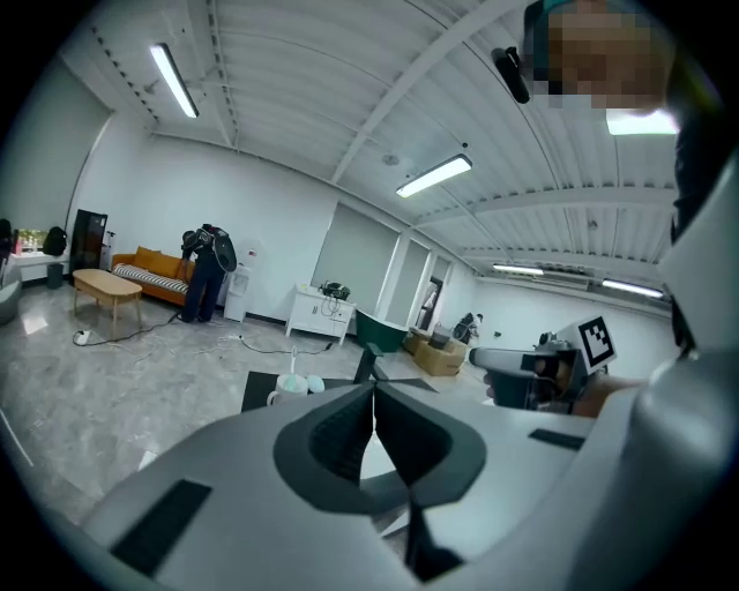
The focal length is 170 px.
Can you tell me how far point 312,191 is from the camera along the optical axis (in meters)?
2.774

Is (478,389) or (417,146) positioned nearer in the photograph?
(417,146)

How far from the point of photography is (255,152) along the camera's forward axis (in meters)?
2.041

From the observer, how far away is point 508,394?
0.609 feet

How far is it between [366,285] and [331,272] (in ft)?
2.642

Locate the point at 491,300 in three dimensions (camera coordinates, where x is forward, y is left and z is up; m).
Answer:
(4.610, -3.615, -0.107)

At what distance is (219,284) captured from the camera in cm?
181.7

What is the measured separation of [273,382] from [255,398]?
0.096 meters

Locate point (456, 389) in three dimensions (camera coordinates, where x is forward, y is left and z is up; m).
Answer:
(2.489, -1.410, -1.519)

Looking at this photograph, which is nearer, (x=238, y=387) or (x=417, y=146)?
(x=238, y=387)

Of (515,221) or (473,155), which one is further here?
(515,221)

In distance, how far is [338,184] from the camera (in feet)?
8.925

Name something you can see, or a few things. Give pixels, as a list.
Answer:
- orange sofa [143,268]
- low wooden table [106,286]

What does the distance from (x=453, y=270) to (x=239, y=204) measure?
198.80 inches

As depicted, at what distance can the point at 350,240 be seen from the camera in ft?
10.940

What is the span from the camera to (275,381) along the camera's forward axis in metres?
0.497

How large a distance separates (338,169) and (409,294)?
10.103 ft

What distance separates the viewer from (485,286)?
4870 millimetres
